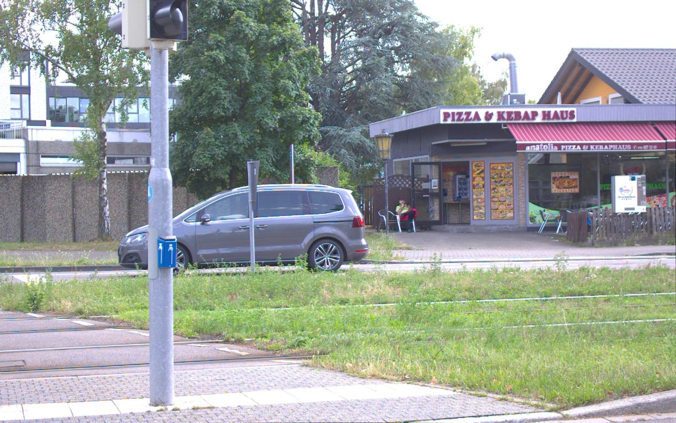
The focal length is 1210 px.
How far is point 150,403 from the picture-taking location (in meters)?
8.26

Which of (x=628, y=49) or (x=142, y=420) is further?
(x=628, y=49)

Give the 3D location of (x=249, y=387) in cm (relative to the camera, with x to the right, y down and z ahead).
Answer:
(-64, 133, 897)

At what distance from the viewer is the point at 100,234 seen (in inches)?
1599

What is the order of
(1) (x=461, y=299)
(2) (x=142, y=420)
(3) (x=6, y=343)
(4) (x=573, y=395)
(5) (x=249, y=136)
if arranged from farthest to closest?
1. (5) (x=249, y=136)
2. (1) (x=461, y=299)
3. (3) (x=6, y=343)
4. (4) (x=573, y=395)
5. (2) (x=142, y=420)

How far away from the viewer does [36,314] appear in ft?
49.4

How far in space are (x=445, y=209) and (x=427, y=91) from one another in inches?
955

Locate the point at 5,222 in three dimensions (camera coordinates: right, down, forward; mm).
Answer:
(-11408, 525, 41666)

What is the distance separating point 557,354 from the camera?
33.7ft

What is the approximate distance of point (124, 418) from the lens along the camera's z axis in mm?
7718

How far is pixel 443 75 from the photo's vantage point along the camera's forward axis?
221ft

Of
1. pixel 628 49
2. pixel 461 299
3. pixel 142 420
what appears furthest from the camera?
pixel 628 49

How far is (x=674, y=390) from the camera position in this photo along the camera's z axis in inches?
313

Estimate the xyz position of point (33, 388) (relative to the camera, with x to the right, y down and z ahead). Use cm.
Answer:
(-228, 136, 912)

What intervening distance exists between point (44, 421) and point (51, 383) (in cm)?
172

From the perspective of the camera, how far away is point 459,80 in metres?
74.0

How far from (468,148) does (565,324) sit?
87.5ft

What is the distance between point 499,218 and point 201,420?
32.3 meters

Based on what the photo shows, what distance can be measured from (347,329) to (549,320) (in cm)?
241

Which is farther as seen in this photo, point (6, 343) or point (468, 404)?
point (6, 343)

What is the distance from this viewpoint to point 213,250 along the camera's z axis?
22481mm

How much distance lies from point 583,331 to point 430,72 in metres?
56.4
